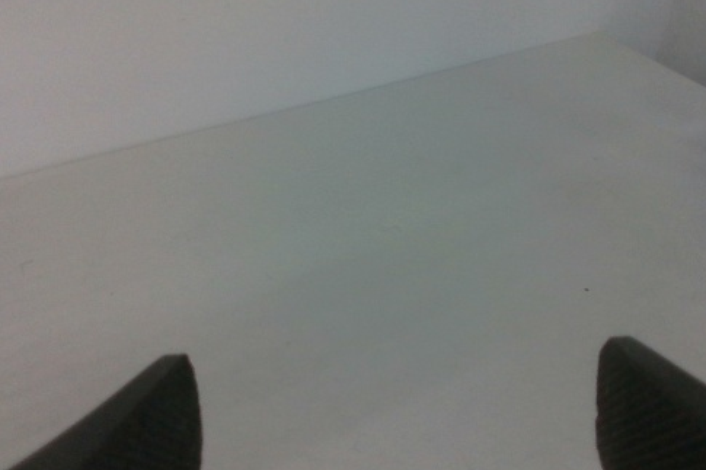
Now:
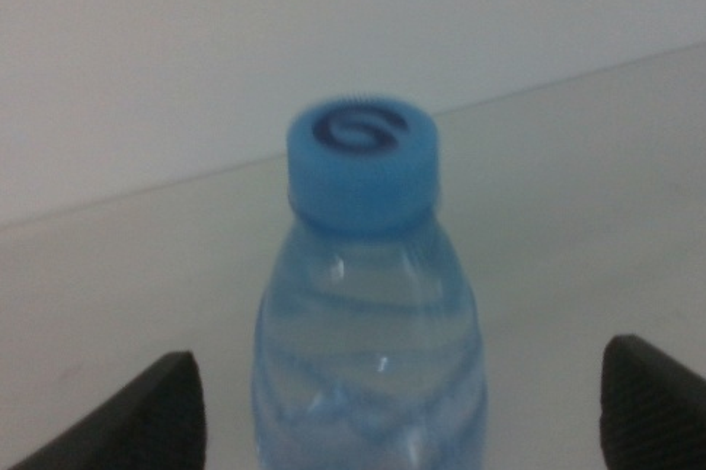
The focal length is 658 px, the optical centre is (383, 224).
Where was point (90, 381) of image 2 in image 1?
[37, 289]
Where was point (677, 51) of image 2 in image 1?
[459, 71]
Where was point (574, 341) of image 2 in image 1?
[338, 257]
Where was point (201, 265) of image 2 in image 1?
[106, 223]
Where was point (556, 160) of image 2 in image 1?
[355, 150]
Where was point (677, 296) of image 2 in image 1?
[407, 231]
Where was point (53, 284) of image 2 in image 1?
[7, 237]
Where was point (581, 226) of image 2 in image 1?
[361, 192]
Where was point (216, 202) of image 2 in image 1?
[117, 183]
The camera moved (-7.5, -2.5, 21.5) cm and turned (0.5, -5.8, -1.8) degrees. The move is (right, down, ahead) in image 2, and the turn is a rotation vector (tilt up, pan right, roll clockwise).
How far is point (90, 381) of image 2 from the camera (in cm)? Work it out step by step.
Same point in image 1: (37, 289)
Lens distortion: small
Without the rotation = (37, 289) rotated by (-0.5, 5.8, 1.8) degrees = (116, 282)
Disparity in y = 282 - 381 = -99 px
Pixels from centre = 282 - 224 = 58 px
Depth = (focal length * move down - pixels from centre * move ahead) / disparity = (658 * (-2.5) - 58 * 21.5) / (-99) = (-1645 - 1247) / (-99) = -2892 / (-99) = 29.2 cm
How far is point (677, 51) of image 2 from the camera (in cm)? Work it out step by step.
Same point in image 1: (459, 71)
Lens distortion: small
Without the rotation = (459, 71) rotated by (-0.5, 5.8, 1.8) degrees = (532, 78)
Disparity in x = 532 - 677 = -145 px
Pixels from centre = 532 - 383 = 149 px
Depth = (focal length * move right - pixels from centre * move ahead) / disparity = (658 * (-7.5) - 149 * 21.5) / (-145) = (-4935 - 3203.5) / (-145) = -8138.5 / (-145) = 56.1 cm
